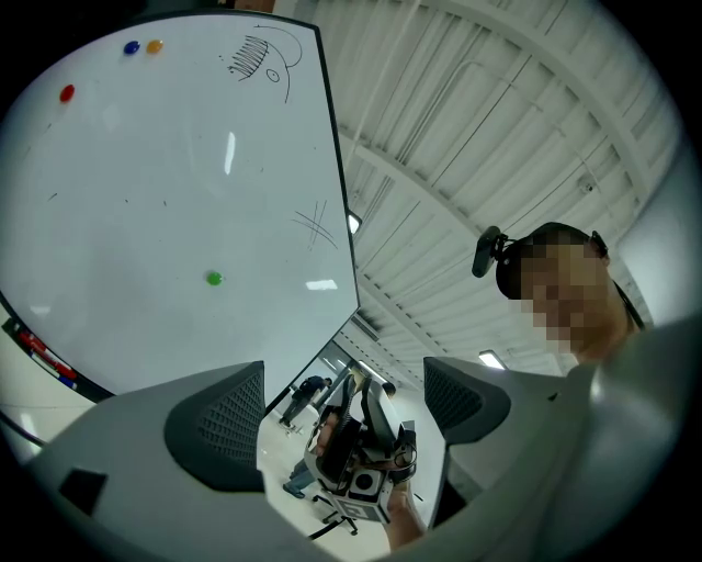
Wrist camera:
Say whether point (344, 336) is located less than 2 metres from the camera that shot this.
No.
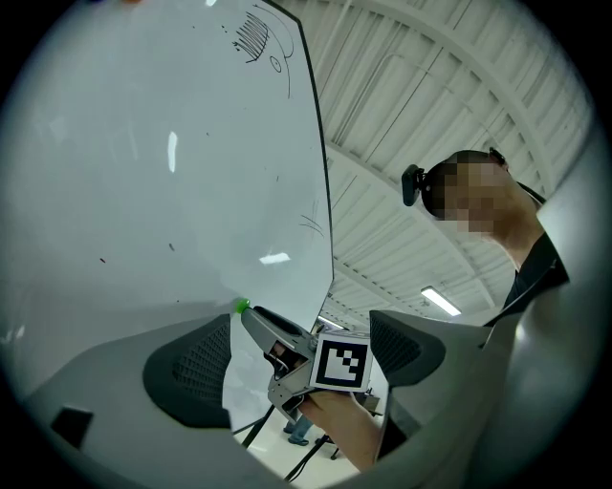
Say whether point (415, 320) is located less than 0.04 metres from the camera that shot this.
No.
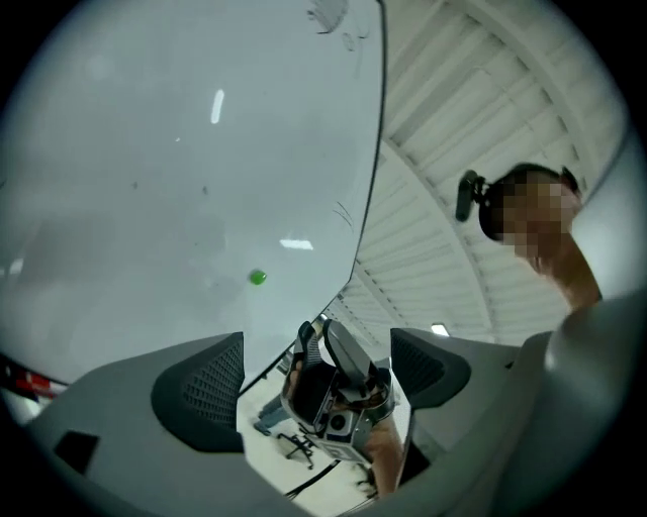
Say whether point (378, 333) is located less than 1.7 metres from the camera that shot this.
No.
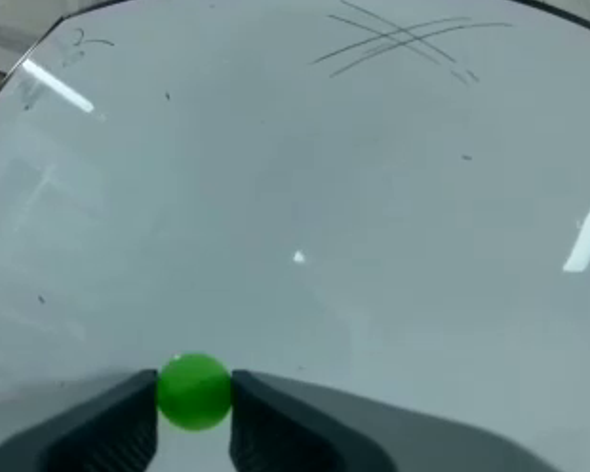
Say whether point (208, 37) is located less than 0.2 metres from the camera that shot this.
No.
